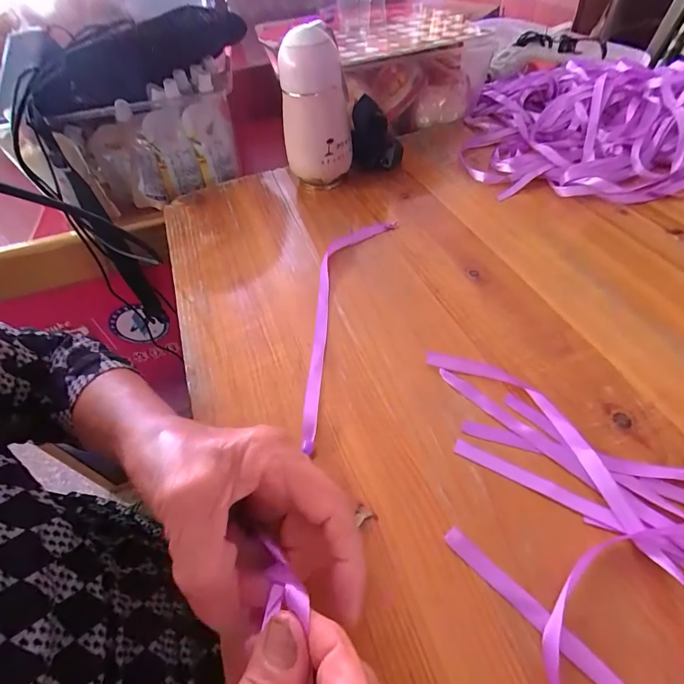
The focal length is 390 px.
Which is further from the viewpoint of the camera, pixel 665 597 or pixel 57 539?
pixel 57 539

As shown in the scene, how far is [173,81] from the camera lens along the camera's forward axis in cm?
46.8

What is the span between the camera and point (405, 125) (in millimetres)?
622

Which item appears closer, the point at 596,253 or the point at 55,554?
the point at 55,554

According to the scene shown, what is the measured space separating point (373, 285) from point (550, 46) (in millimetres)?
787

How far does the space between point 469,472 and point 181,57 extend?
1.876 feet

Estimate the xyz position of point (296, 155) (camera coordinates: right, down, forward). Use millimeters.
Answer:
(-54, -221, 461)

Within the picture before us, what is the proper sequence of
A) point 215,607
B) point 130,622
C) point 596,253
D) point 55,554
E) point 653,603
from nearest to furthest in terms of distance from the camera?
point 215,607
point 653,603
point 55,554
point 130,622
point 596,253

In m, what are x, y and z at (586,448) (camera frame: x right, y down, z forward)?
(0.153, 0.067, 0.244)

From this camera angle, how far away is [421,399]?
0.283m

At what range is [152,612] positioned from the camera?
0.906ft

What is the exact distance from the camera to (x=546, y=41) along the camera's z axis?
0.793m

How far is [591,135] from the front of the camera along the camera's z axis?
1.567 feet

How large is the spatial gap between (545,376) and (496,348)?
40 mm

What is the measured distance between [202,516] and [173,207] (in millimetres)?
442

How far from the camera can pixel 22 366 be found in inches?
10.85

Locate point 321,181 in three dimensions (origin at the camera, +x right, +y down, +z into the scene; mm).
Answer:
(-25, -196, 476)

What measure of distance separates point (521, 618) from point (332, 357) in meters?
0.200

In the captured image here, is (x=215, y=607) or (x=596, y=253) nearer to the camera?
(x=215, y=607)

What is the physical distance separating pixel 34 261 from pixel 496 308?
0.663 metres

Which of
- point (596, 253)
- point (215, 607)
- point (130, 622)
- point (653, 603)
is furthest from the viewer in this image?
point (596, 253)

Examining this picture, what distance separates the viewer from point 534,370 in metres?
0.289

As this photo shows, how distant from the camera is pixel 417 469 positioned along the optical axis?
25.0 cm
